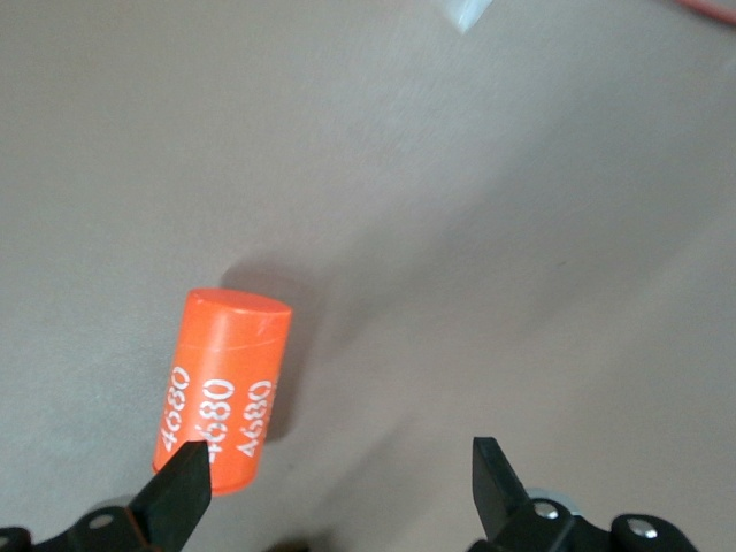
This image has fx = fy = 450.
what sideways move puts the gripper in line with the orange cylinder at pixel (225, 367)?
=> Around 4.9 cm to the left.
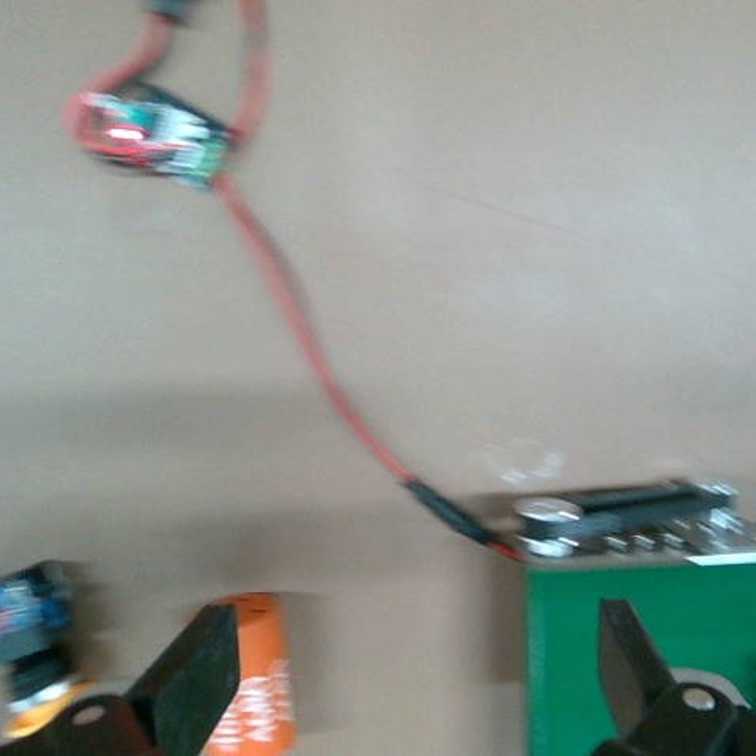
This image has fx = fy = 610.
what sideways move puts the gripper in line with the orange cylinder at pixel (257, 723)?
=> Around 9.3 cm to the left.
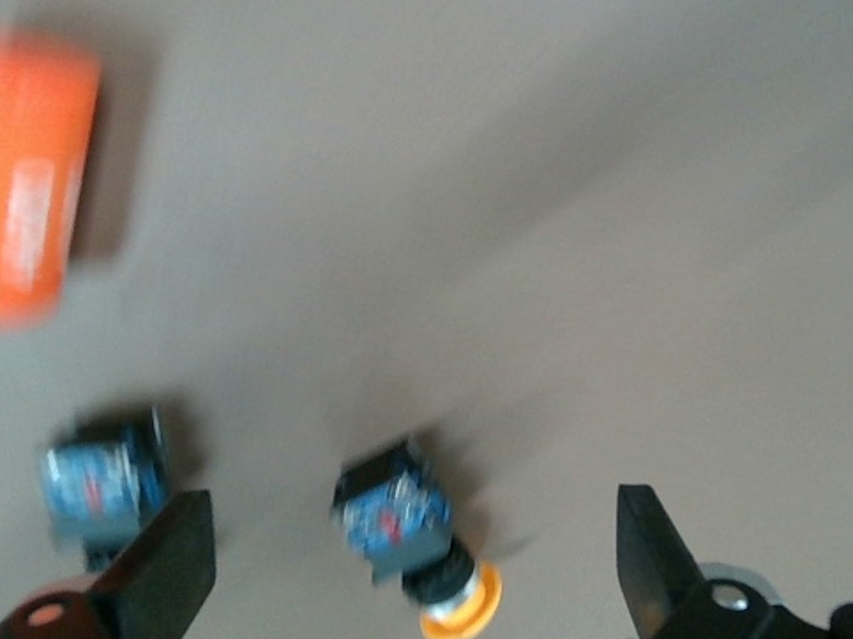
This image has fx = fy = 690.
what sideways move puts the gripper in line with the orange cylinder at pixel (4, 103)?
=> Around 12.1 cm to the left.
